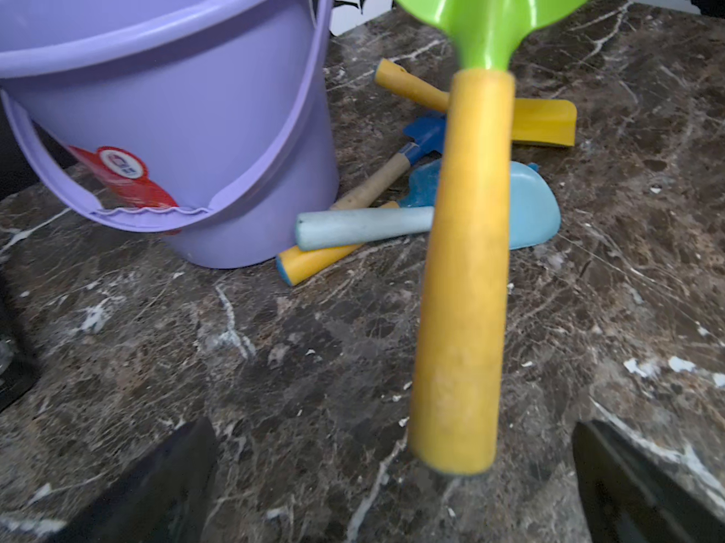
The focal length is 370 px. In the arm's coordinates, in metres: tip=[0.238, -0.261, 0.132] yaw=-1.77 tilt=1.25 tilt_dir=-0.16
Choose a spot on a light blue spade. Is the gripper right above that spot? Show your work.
Light blue spade: pixel (344, 226)
Going straight down, the gripper lands at: (422, 521)
Gap right in the image ≈ -0.043 m
Gap up in the image ≈ 0.153 m
Image right, in the arm's axes = (cos(yaw), sin(yaw)) = (cos(-1.77), sin(-1.77)) = (-0.198, -0.980)
Image up, in the arm's axes = (-sin(yaw), cos(yaw)) = (0.980, -0.198)
Move = gap right × image right + gap up × image up = -0.043 × (-0.198, -0.980) + 0.153 × (0.980, -0.198) = (0.158, 0.012) m
New position = tip + move = (0.238, -0.261) + (0.158, 0.012) = (0.396, -0.249) m
Distance to move = √(0.158² + 0.012²) = 0.158 m
Lined up (within 0.02 m)? 0.158 ≥ 0.02, so no
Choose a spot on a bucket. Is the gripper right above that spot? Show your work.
Bucket: pixel (157, 48)
Going straight down, the gripper lands at: (422, 521)
Gap right in the image ≈ -0.097 m
Gap up in the image ≈ 0.137 m
Image right, in the arm's axes = (cos(yaw), sin(yaw)) = (cos(-1.77), sin(-1.77)) = (-0.198, -0.980)
Image up, in the arm's axes = (-sin(yaw), cos(yaw)) = (0.980, -0.198)
Move = gap right × image right + gap up × image up = -0.097 × (-0.198, -0.980) + 0.137 × (0.980, -0.198) = (0.153, 0.068) m
New position = tip + move = (0.238, -0.261) + (0.153, 0.068) = (0.391, -0.193) m
Distance to move = √(0.153² + 0.068²) = 0.167 m
Lined up (within 0.02 m)? 0.167 ≥ 0.02, so no
